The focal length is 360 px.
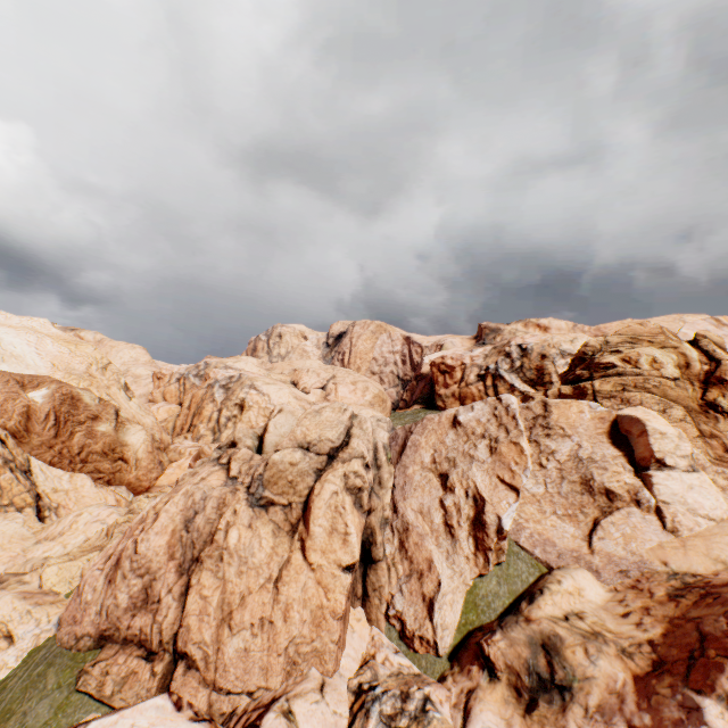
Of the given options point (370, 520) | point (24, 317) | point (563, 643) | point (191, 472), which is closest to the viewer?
point (563, 643)

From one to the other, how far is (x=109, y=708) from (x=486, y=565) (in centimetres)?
1237

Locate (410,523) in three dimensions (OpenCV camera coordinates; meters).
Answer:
(1.67, 5.80, 13.22)

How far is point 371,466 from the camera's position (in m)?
14.4

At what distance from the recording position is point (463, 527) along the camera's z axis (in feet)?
40.8

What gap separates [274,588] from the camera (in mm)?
11617

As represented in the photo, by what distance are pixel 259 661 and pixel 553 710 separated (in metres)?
7.75

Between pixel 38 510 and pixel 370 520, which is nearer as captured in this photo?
pixel 370 520

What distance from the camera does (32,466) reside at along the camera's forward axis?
3003 cm

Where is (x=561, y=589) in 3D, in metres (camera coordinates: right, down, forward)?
(5.72, 6.54, 10.55)

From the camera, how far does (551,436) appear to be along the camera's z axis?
14.9m

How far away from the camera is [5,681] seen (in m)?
12.9

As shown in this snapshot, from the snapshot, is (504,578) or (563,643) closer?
(563,643)

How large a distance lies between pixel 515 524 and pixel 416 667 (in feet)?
18.1

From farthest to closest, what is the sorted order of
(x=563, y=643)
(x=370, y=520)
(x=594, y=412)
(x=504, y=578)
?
1. (x=594, y=412)
2. (x=370, y=520)
3. (x=504, y=578)
4. (x=563, y=643)

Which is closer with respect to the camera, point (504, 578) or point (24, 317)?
point (504, 578)

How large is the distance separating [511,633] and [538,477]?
6012mm

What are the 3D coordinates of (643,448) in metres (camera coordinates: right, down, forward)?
(9.89, 3.00, 12.89)

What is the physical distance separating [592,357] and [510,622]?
42.5 feet

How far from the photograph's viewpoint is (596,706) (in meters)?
7.75

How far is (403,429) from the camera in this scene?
16.2 m

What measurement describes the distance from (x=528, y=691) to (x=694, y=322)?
60.7 feet

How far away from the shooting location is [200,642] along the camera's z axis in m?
11.3
